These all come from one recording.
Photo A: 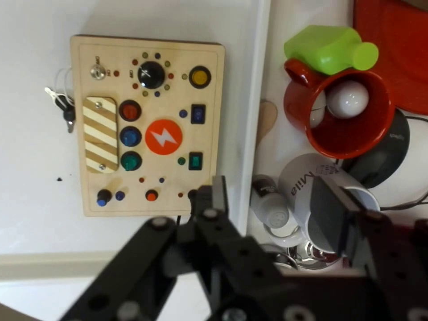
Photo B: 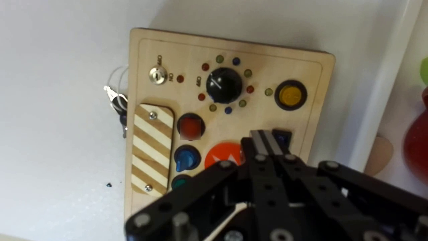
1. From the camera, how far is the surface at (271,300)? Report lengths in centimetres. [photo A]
The estimated depth of the surface at (271,300) from the camera is 7.5 cm.
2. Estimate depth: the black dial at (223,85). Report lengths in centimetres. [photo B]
The black dial at (223,85) has a depth from the camera of 17.4 cm.
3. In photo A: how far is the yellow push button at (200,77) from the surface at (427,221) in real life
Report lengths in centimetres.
The vector from the surface at (427,221) to the yellow push button at (200,77) has a length of 25.5 cm.
